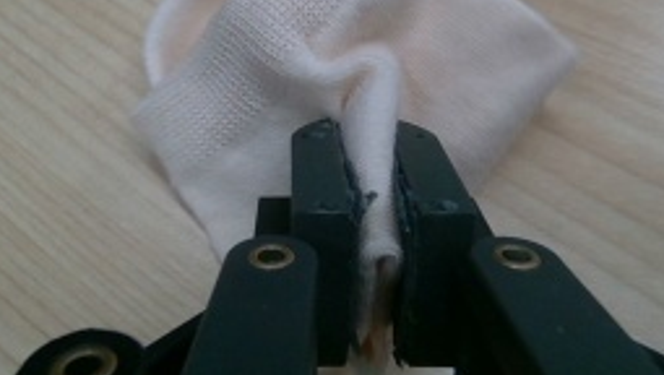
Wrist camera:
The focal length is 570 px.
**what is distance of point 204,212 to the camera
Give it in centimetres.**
approx. 10.3 cm

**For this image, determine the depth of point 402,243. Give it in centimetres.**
approx. 8.1 cm

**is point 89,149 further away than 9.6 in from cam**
no

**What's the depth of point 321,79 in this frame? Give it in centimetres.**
approx. 9.4 cm

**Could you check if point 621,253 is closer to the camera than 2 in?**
no

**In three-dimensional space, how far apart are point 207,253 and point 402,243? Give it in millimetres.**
approx. 50 mm

